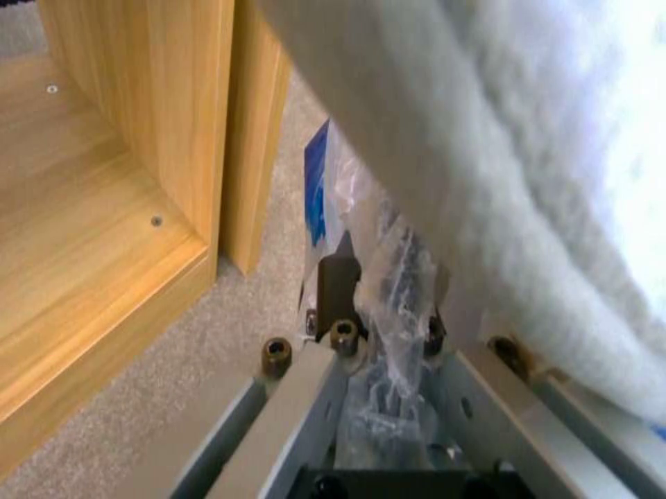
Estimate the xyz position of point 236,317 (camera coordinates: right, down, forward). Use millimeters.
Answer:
(-155, 80, 548)

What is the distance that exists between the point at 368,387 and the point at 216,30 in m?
0.309

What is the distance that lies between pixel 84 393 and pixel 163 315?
11.2 cm

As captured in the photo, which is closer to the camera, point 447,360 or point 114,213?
point 447,360

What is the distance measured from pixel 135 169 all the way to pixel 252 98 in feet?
0.741

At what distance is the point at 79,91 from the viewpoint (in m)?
0.541

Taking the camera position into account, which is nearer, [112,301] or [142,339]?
[112,301]

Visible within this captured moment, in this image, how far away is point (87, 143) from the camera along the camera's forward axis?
50.1 centimetres

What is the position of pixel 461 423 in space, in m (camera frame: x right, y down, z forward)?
(0.035, 0.035, 0.090)

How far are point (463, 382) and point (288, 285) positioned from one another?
1.959 feet

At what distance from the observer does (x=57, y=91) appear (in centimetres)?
53.1

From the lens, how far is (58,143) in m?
0.487

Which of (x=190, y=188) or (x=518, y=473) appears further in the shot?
(x=190, y=188)

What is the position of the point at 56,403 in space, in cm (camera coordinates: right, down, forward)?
(-31.2, 12.9, 37.9)

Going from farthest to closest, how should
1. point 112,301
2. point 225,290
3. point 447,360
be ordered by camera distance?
point 225,290, point 112,301, point 447,360

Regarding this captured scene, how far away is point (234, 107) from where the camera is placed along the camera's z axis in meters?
0.429

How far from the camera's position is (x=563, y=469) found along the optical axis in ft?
0.205

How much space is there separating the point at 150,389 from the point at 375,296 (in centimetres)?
46.3

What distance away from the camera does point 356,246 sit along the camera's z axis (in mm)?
118

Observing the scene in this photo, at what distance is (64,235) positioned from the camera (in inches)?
16.83

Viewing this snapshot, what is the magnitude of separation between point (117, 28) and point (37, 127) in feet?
0.632

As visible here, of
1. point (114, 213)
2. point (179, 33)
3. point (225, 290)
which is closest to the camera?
point (179, 33)

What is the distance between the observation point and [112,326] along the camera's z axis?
396mm
